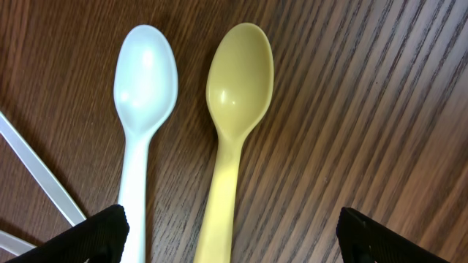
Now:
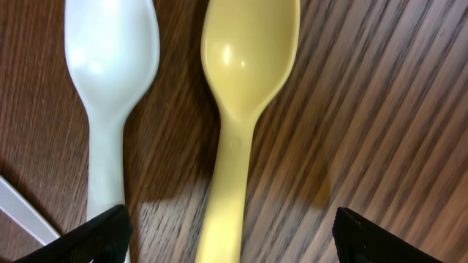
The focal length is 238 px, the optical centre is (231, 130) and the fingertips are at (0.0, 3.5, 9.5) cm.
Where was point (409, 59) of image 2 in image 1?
[355, 99]
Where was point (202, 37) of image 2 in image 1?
[207, 82]
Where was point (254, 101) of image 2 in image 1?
[242, 127]
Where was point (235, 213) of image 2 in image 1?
[227, 213]
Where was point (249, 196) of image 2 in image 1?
[239, 200]
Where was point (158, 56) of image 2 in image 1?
[176, 94]
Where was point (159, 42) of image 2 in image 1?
[177, 85]
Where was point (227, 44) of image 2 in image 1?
[223, 87]
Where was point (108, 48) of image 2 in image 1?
[143, 89]
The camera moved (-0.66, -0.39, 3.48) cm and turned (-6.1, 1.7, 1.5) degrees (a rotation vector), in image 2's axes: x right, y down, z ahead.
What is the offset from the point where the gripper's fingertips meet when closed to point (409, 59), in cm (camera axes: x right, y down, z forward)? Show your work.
In image 1: (355, 99)
Lens distortion: small
With the camera's turn undone = (355, 99) rotated by (6.1, -1.7, -1.5) degrees = (347, 70)
Shift in x = 347 - 409 = -62 px
Pixels from centre = 347 - 231 = 116 px
Depth = (focal length * move right - pixels from centre * move ahead) / shift = (238 * (-0.66) - 116 * 3.48) / (-62) = (-157.08 - 403.68) / (-62) = -560.76 / (-62) = 9.0 cm
Right of the camera = (x - centre x) * depth / focal length = (409 - 231) * 9.0 / 238 = 6.7 cm
Down from the camera = (y - centre y) * depth / focal length = (59 - 130) * 9.0 / 238 = -2.7 cm
From the fingertips = (right, down, depth) - fingertips = (6.7, -2.7, 9.0) - (0.0, 3.5, 9.5) = (6.7, -6.2, -0.5) cm
Between the fingers? no
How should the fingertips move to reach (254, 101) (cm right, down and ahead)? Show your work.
In image 1: (242, 127)
Lens distortion: small
With the camera's turn undone = (242, 127) rotated by (6.1, -1.7, -1.5) degrees = (235, 101)
Shift in x = 235 - 254 = -19 px
Pixels from centre = 235 - 231 = 4 px
Depth = (focal length * move right - pixels from centre * move ahead) / shift = (238 * (-0.66) - 4 * 3.48) / (-19) = (-157.08 - 13.92) / (-19) = -171 / (-19) = 9.0 cm
Right of the camera = (x - centre x) * depth / focal length = (254 - 231) * 9.0 / 238 = 0.9 cm
Down from the camera = (y - centre y) * depth / focal length = (101 - 130) * 9.0 / 238 = -1.1 cm
From the fingertips = (right, down, depth) - fingertips = (0.9, -1.1, 9.0) - (0.0, 3.5, 9.5) = (0.9, -4.6, -0.5) cm
Between the fingers? no
